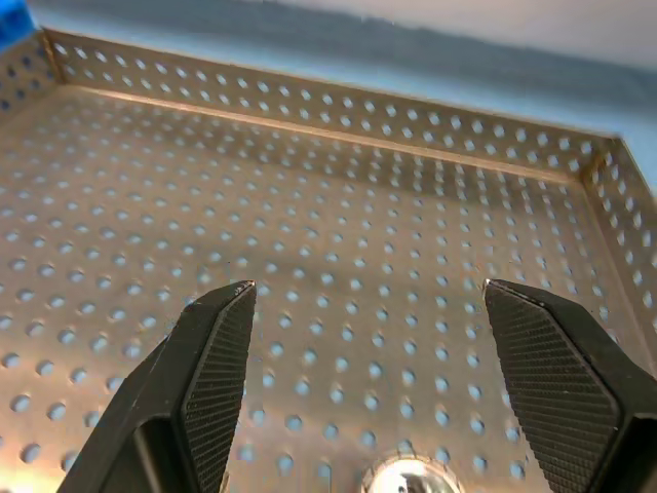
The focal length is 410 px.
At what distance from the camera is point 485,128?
29.8 centimetres

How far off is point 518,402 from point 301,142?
0.245 meters

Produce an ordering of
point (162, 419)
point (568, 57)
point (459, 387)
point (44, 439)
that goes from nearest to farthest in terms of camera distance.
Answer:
point (162, 419) → point (44, 439) → point (459, 387) → point (568, 57)

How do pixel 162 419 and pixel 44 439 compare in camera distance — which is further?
pixel 44 439

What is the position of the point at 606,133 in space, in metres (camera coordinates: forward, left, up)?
(0.282, -0.200, 0.080)

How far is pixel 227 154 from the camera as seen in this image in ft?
0.916

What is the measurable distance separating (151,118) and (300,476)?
0.259 metres

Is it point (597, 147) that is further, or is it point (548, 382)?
point (597, 147)

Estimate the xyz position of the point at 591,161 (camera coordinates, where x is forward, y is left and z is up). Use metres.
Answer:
(0.295, -0.199, 0.063)

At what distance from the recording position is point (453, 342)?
7.99 inches

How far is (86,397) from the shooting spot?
0.164 m

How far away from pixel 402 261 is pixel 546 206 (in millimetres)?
127

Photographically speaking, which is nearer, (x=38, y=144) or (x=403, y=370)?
(x=403, y=370)

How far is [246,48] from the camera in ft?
1.259

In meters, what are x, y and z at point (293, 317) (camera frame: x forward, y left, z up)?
(0.200, 0.014, -0.035)

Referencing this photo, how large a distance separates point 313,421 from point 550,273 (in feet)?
0.552

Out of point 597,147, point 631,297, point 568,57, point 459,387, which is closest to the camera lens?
point 459,387

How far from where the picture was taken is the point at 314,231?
0.241m

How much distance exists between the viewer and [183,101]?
0.311 m

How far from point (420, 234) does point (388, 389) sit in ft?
0.339

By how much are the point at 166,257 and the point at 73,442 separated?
95 mm

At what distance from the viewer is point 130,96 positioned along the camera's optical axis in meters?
0.311

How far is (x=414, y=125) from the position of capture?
11.90 inches
